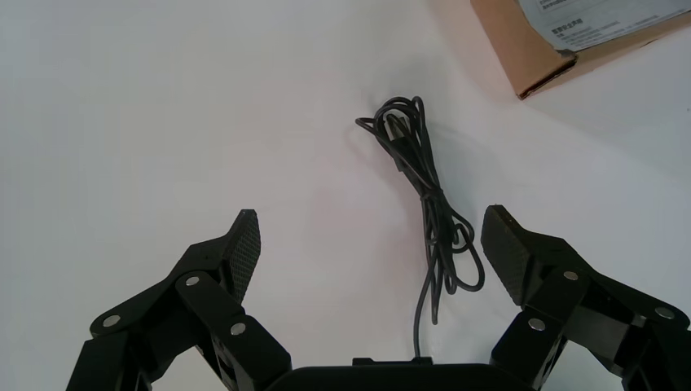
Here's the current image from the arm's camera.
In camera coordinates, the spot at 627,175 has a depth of 241 mm.
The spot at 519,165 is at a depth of 232 mm.
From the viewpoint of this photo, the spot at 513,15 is 201 mm away.
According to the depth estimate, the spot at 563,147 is 237 mm from the camera.
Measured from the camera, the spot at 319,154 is 219 mm away.
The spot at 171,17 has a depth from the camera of 217 mm.
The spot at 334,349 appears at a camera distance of 209 mm.
